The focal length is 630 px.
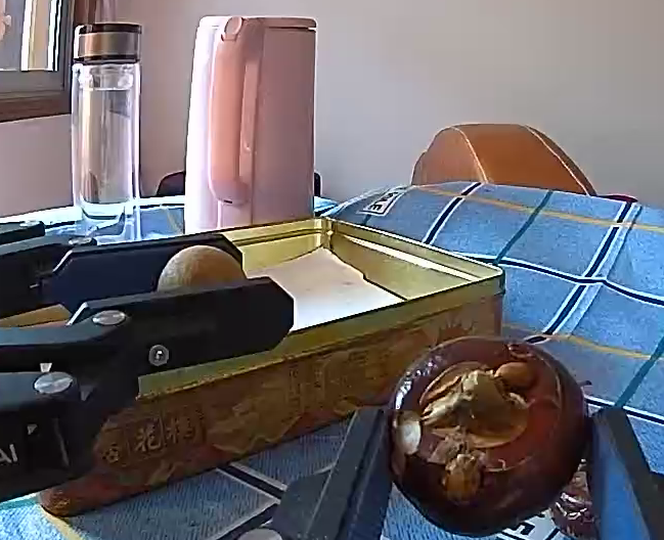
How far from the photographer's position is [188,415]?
9.95 inches

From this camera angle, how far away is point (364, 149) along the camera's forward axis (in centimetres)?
267.4

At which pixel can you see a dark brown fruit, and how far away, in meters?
(491,434), 0.105 meters

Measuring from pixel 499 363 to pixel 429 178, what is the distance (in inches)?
75.68

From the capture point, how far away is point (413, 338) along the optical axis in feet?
1.061

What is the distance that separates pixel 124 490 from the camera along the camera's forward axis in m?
0.239

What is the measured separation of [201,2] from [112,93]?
2298 millimetres

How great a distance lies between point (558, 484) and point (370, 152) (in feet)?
8.635

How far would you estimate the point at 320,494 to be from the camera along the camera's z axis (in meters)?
0.094

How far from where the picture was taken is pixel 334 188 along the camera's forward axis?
2.732 metres

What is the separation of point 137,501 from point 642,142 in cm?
279.9

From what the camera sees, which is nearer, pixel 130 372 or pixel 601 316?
pixel 130 372

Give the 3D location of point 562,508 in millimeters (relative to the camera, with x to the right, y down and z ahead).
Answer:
(80, 88, 205)

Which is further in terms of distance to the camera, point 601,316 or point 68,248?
point 601,316

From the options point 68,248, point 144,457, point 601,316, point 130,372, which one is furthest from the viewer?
point 601,316

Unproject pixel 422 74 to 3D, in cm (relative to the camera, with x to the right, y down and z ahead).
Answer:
(36.1, -83.2, 256.4)

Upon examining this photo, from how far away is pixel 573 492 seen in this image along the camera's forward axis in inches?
8.10

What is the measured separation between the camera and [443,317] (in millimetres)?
333
